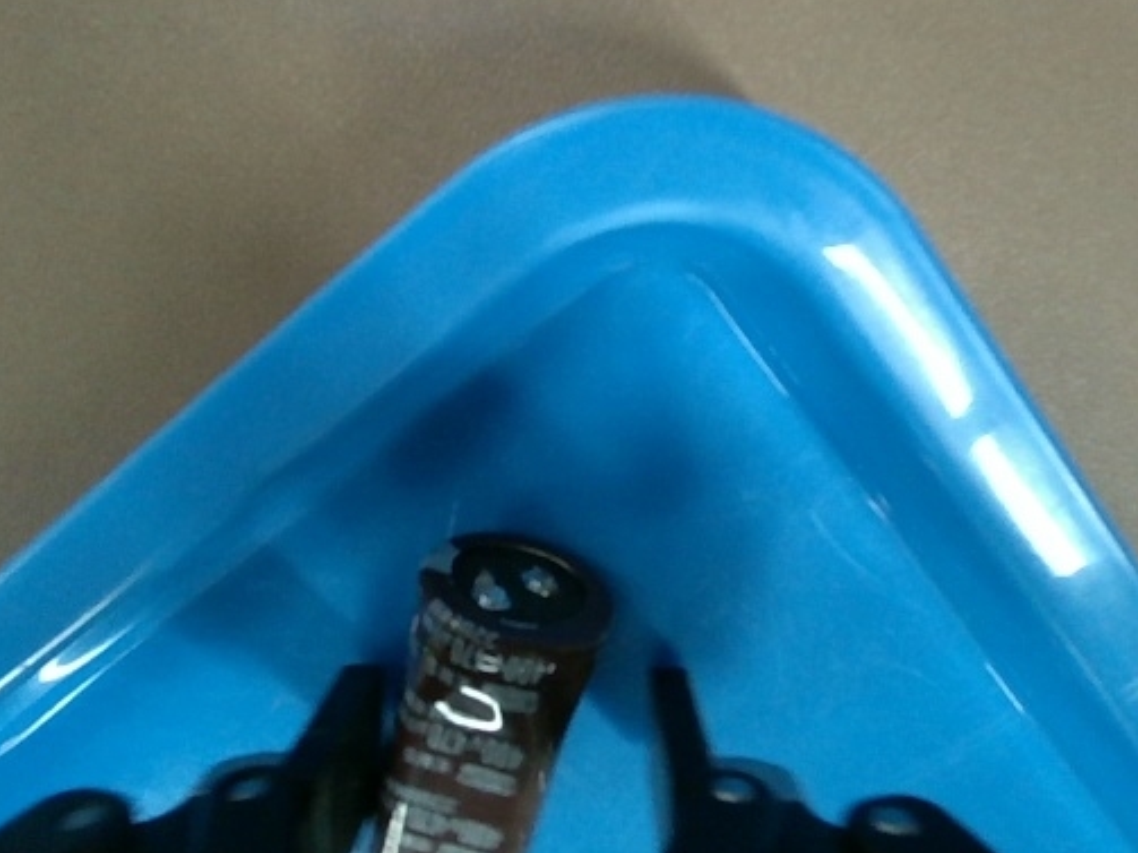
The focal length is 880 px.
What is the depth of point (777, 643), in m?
0.150
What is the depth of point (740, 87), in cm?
12.0
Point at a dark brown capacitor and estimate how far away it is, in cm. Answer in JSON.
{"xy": [489, 743], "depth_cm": 12.5}
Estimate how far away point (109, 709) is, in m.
0.157
